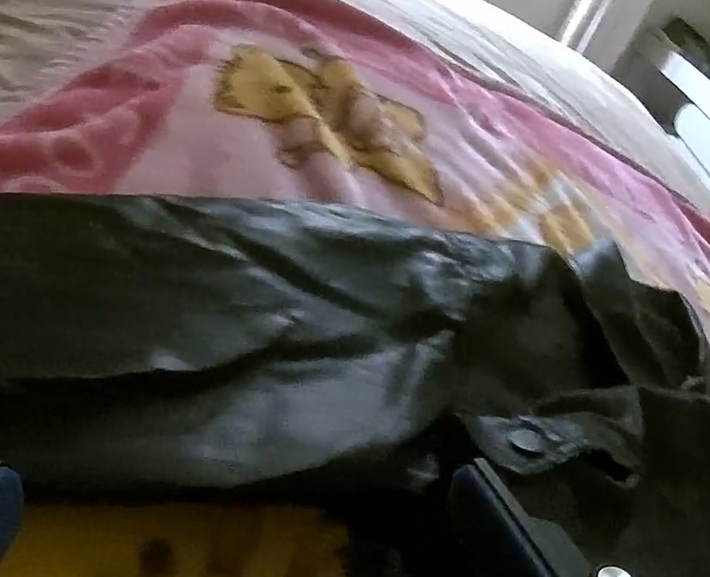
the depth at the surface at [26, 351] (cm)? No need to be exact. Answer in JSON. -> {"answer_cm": 16}
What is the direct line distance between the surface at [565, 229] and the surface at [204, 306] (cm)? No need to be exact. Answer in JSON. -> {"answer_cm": 38}
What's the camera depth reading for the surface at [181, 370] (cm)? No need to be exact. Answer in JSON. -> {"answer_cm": 18}
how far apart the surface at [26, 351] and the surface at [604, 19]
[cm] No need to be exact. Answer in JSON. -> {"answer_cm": 295}
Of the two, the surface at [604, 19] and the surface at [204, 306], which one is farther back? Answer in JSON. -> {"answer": "surface at [604, 19]"}
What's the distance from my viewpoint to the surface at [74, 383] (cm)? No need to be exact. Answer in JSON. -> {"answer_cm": 16}
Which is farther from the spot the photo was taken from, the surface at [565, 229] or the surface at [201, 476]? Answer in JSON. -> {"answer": "surface at [565, 229]"}
